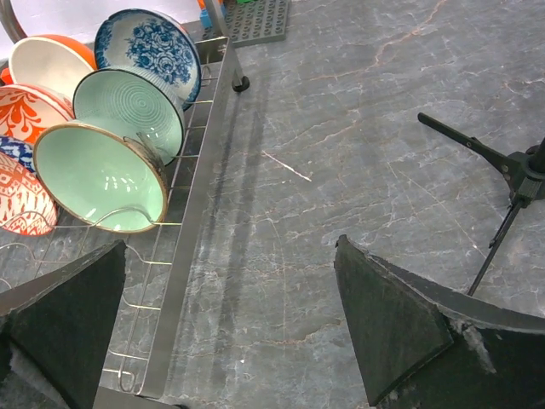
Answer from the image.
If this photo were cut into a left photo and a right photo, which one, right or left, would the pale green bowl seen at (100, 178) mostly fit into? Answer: Left.
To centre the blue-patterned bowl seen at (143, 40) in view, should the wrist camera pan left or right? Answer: Left.
